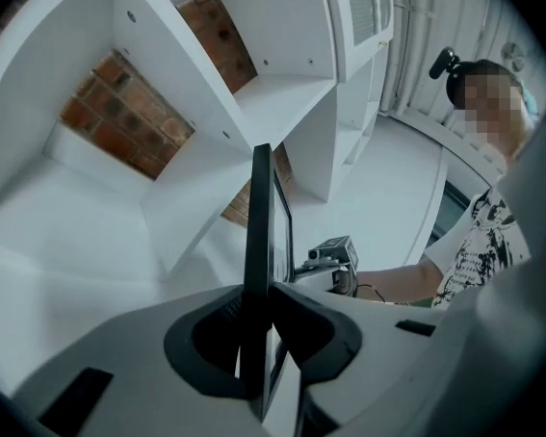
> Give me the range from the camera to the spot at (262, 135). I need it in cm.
About 21.1 cm.
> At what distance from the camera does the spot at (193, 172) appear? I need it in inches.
About 9.4 in.
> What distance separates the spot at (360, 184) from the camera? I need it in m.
About 1.071 m.
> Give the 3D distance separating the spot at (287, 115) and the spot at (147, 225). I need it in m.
About 0.342 m.
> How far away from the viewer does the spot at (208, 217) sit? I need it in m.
About 0.196 m.
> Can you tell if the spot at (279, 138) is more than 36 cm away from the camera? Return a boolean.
False
